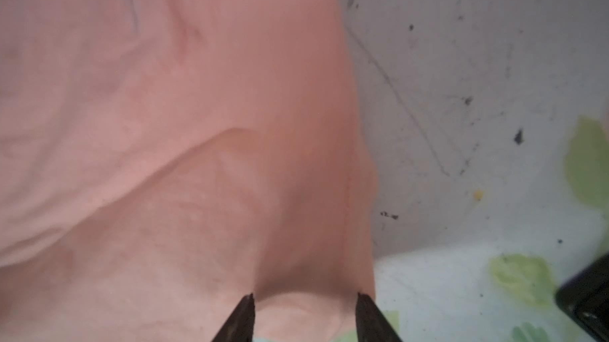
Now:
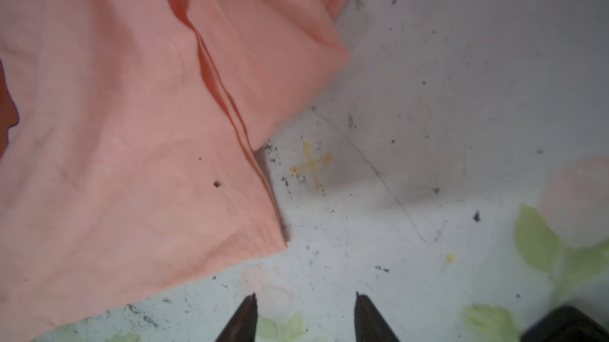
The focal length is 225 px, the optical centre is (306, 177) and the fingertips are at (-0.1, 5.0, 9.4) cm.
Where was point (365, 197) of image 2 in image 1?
[370, 115]
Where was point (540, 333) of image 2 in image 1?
[584, 286]
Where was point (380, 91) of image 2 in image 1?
out of view
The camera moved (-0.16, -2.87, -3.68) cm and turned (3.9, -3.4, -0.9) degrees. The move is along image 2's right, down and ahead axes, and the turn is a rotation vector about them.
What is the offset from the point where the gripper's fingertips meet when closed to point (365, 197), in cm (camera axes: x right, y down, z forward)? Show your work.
Match in image 1: (370, 115)
Lens distortion: small
With the camera's turn undone = (370, 115) rotated by (-3.9, 3.4, 0.9) degrees = (384, 131)
Shift in y = 131 - 197 = -66 px
Pixels from centre = 131 - 177 = -46 px
Depth = (focal length * move down - pixels from centre * move ahead) / shift = (225 * (-2.87) - (-46) * (-3.68)) / (-66) = (-645.75 - 169.28) / (-66) = -815.03 / (-66) = 12.3 cm
Right of the camera = (x - centre x) * depth / focal length = (365 - 306) * 12.3 / 225 = 3.2 cm
Down from the camera = (y - centre y) * depth / focal length = (197 - 177) * 12.3 / 225 = 1.1 cm
Offset = (right, down, depth) - fingertips = (3.2, 1.1, 12.3) - (-0.1, 5.0, 9.4) = (3.3, -3.9, 2.9) cm
Would the fingertips close on that exact spot? no
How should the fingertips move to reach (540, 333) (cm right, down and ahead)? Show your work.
Match in image 1: (584, 286)
Lens distortion: small
With the camera's turn undone = (584, 286) rotated by (-3.9, 3.4, 0.9) degrees = (631, 321)
Shift in x = 631 - 540 = 91 px
Pixels from centre = 631 - 306 = 325 px
Depth = (focal length * move right - pixels from centre * move ahead) / shift = (225 * (-0.16) - 325 * (-3.68)) / 91 = (-36 - (-1196)) / 91 = 1160 / 91 = 12.7 cm
Right of the camera ≈ 13.3 cm
Down from the camera ≈ 8.2 cm
Offset = (right, down, depth) - fingertips = (13.3, 8.2, 12.7) - (-0.1, 5.0, 9.4) = (13.4, 3.2, 3.3) cm
Would the fingertips close on that exact spot? no
